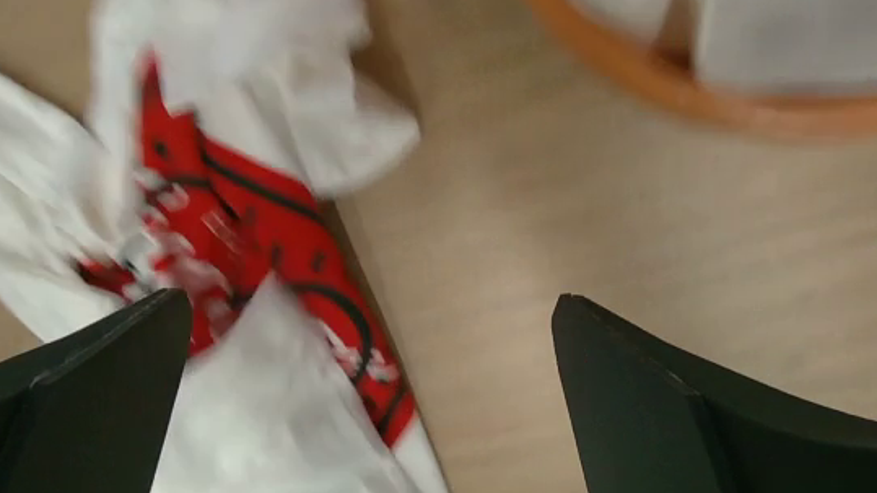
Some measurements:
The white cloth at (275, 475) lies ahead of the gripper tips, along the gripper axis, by 1.5 inches.
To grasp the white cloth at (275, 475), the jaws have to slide left.
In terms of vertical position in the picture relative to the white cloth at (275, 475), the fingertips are further up.
